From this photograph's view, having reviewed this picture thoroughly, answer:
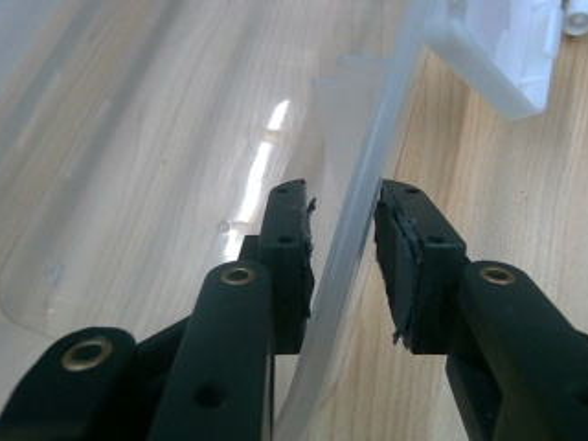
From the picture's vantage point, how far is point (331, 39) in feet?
0.72

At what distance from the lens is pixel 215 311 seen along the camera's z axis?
67mm

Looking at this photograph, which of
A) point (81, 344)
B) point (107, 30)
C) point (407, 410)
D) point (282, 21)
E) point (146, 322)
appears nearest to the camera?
point (81, 344)

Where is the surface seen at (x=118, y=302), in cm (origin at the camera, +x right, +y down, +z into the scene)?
(-8.0, 3.8, 18.7)

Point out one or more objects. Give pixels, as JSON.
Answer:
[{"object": "wall", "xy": [342, 248]}]

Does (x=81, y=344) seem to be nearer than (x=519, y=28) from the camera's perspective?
Yes

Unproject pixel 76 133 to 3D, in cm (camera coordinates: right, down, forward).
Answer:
(-12.2, -4.9, 22.9)

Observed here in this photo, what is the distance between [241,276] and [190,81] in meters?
0.18

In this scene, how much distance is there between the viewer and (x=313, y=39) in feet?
0.73

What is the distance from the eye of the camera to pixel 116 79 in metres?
0.24

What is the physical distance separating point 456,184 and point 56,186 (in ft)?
0.67

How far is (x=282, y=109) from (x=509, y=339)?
0.567 ft

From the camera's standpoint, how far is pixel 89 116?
23.2 centimetres

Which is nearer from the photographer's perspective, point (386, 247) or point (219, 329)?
point (219, 329)

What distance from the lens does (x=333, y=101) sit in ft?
0.66

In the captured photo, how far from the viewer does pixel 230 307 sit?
6.7cm

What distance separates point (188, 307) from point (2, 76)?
7.99 inches

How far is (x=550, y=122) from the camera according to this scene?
177 millimetres
